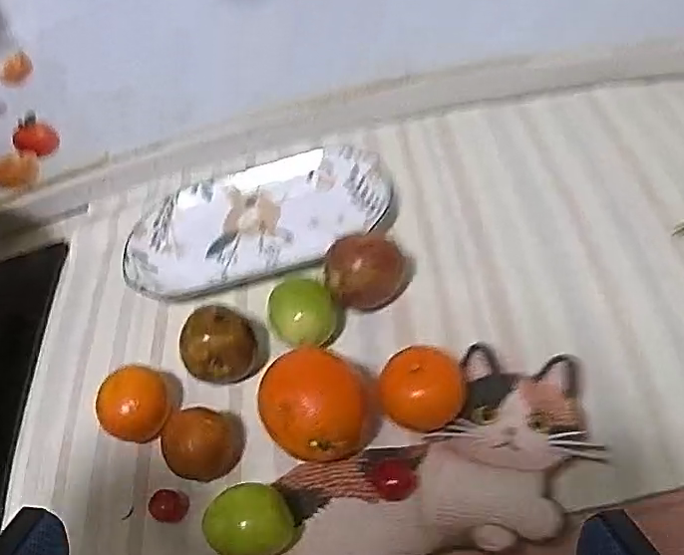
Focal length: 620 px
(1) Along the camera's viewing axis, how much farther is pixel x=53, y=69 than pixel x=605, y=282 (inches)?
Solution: 4.9
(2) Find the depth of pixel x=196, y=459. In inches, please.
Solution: 16.9
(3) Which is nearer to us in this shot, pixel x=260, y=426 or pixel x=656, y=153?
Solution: pixel x=260, y=426
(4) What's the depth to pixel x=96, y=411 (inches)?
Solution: 18.9
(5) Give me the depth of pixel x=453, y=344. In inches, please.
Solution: 19.3
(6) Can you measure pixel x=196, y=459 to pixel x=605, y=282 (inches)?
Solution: 14.3
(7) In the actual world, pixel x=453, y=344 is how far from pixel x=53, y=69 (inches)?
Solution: 20.6
